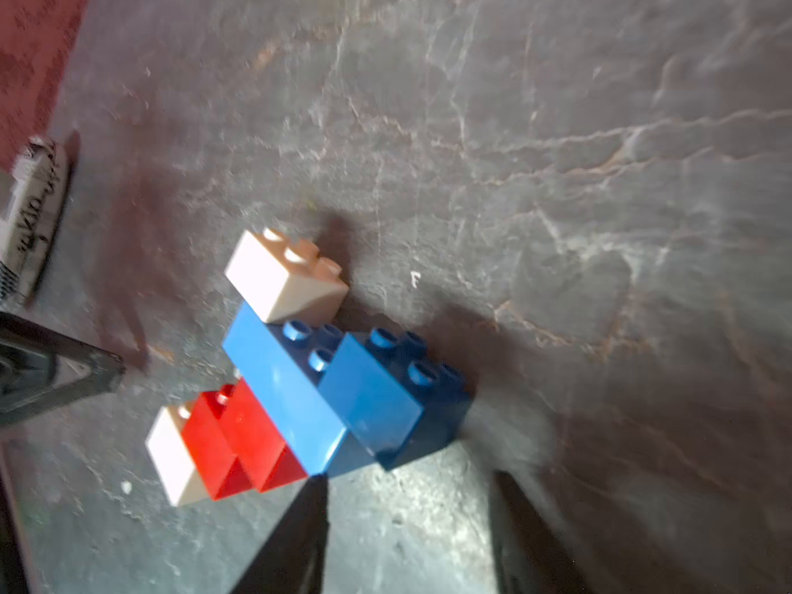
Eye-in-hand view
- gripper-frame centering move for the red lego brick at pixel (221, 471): left 6.3 cm and down 2.6 cm
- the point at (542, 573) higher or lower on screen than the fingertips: lower
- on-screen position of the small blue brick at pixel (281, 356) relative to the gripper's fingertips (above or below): above
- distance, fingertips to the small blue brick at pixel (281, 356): 5.7 cm
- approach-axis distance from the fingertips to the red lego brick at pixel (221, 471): 2.8 cm
